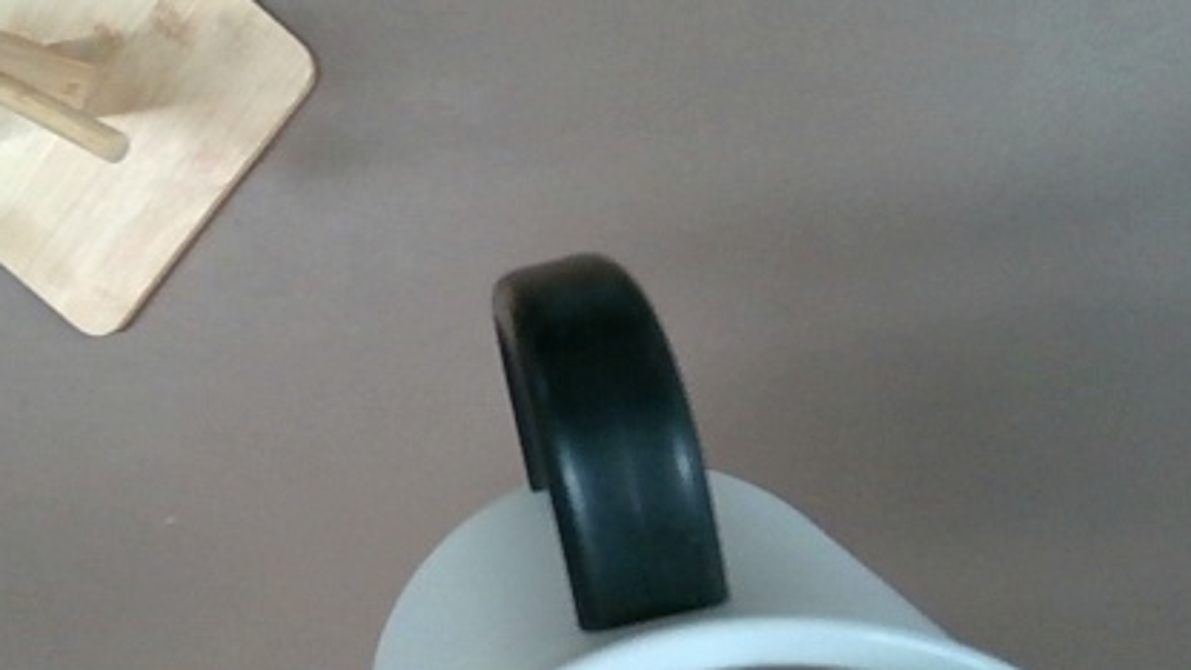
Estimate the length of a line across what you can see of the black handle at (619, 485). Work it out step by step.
Physical size ≈ 4.1 cm
Edge pixels: (560, 262), (655, 616)
Size in the image = sqrt((655 - 560)^2 + (616 - 262)^2) = 367 px
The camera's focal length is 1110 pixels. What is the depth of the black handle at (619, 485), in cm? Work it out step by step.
Distance from the camera = focal length * physical size / size in the image = 1110 * 4.1 / 367 = 12.4 cm
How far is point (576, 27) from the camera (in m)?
0.466
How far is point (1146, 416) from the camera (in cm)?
47.8
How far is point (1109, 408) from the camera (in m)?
0.479
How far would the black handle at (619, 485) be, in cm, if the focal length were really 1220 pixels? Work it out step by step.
Distance from the camera = focal length * physical size / size in the image = 1220 * 4.1 / 367 = 13.6 cm
